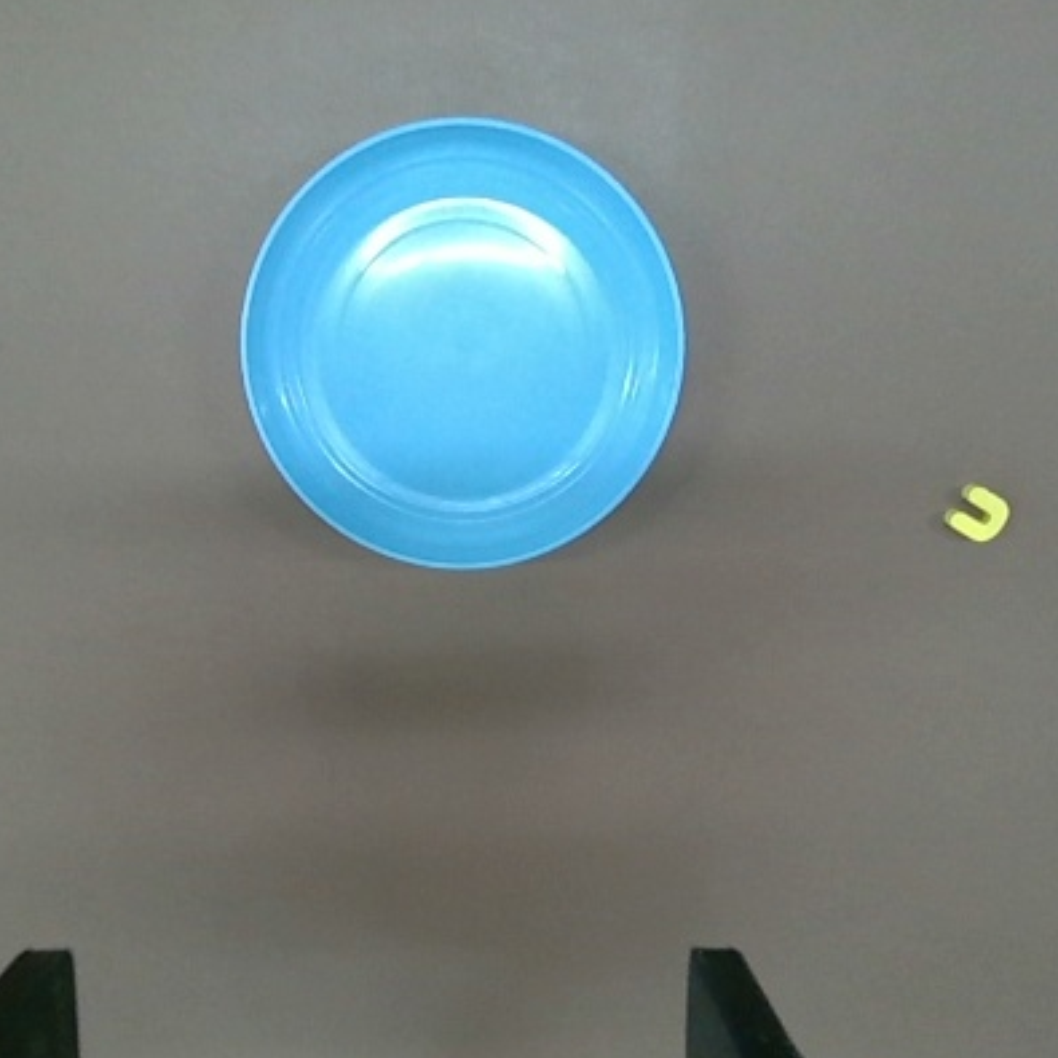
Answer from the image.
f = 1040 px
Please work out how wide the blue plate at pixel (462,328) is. About 197 mm.
